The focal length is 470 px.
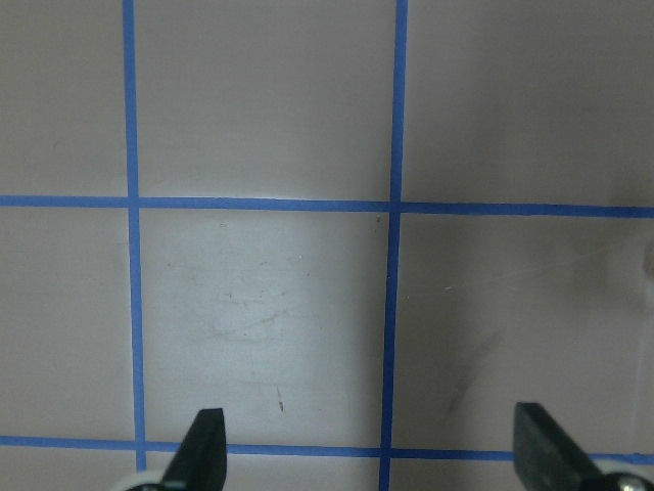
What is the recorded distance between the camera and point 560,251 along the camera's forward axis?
43.5 cm

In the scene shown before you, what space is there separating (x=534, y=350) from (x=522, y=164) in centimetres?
17.4

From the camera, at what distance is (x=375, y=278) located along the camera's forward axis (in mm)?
441

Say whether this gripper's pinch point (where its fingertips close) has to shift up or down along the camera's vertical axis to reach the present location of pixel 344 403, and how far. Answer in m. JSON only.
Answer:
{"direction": "down", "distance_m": 0.093}

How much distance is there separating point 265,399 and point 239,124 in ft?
0.85

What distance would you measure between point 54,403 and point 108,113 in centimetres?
28.4

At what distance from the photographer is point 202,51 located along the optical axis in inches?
16.42

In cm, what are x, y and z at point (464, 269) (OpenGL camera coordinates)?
(12.5, -2.1, -43.8)

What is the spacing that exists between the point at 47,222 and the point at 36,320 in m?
0.10

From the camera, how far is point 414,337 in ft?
1.47

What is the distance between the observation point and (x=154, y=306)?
44.8cm

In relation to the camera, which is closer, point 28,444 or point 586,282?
point 586,282

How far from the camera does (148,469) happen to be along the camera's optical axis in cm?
46.9

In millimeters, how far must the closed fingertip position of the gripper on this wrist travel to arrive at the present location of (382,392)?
308

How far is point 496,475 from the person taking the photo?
1.521 feet

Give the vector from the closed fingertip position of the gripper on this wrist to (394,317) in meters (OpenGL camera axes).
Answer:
(0.049, -0.009, -0.285)

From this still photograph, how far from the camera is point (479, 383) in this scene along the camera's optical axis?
1.483 feet

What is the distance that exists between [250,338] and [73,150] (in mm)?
236

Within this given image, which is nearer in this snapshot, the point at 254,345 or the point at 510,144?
the point at 510,144

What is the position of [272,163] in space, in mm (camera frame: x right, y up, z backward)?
(-52, 76, -429)

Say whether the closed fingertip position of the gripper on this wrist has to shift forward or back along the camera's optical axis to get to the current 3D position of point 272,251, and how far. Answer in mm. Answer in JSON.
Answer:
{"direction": "forward", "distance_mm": 279}

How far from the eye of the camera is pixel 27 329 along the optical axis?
0.45m

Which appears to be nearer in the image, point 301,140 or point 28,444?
point 301,140

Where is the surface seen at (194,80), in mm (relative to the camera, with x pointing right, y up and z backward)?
(-120, 148, -420)

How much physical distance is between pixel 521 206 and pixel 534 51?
0.441 ft
